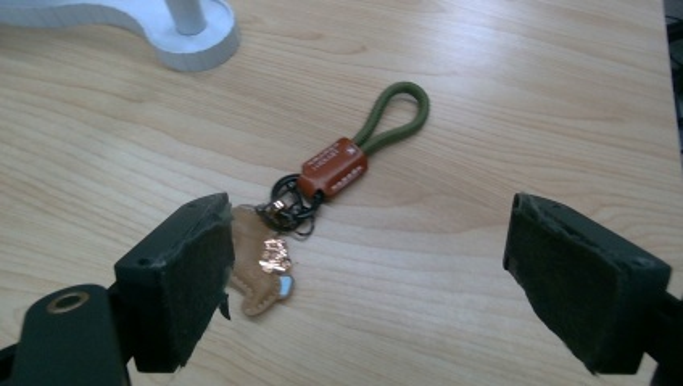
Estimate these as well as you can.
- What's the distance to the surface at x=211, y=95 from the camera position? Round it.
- Looks like 9 inches.
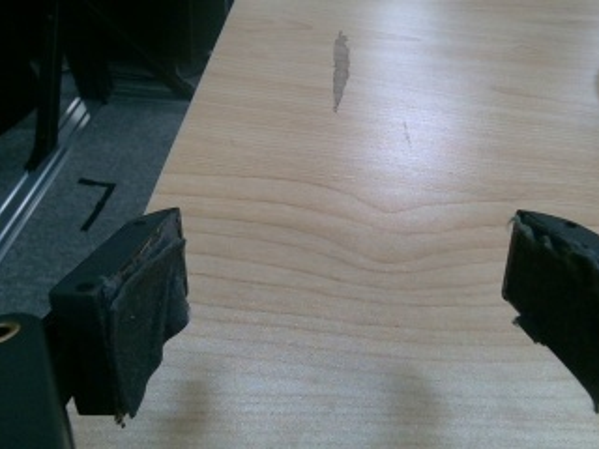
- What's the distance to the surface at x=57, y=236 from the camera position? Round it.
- Looks like 45 inches.
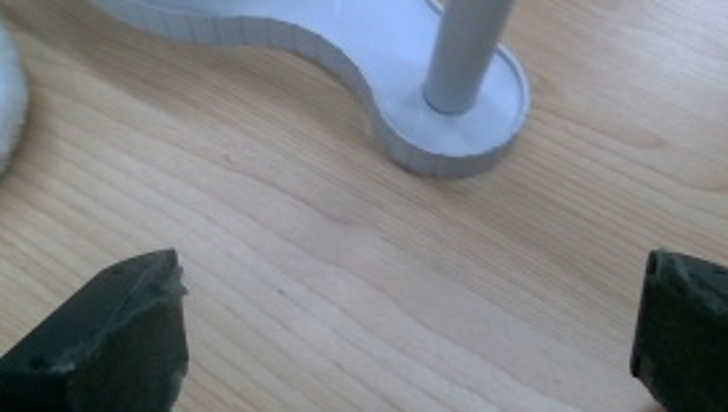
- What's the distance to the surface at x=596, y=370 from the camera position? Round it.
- Looks like 7 inches.
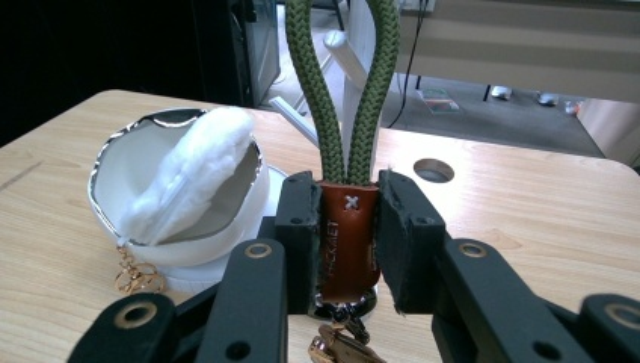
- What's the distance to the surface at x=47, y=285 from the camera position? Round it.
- Looks like 11 inches.
